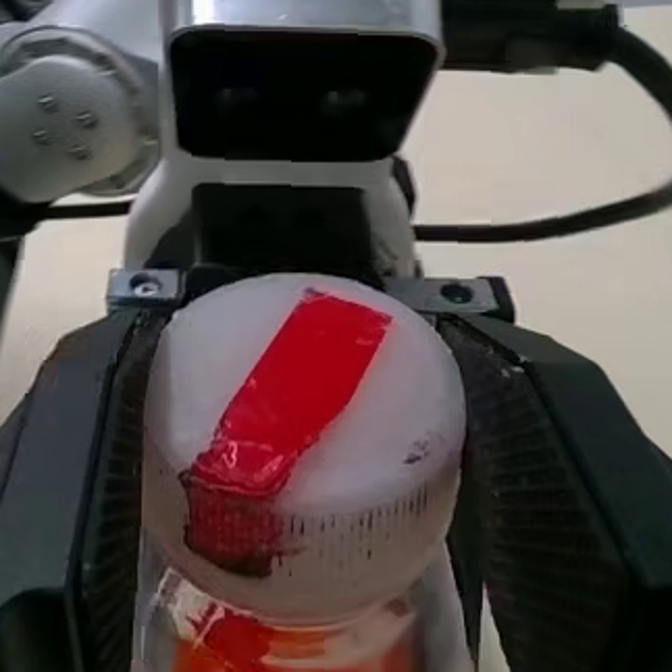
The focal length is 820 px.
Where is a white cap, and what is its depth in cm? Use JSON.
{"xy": [360, 514], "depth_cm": 8.3}
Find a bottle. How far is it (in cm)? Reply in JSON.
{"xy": [300, 633], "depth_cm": 9.7}
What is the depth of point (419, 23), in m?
0.115
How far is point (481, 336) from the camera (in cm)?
9.4
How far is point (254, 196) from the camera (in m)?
0.161
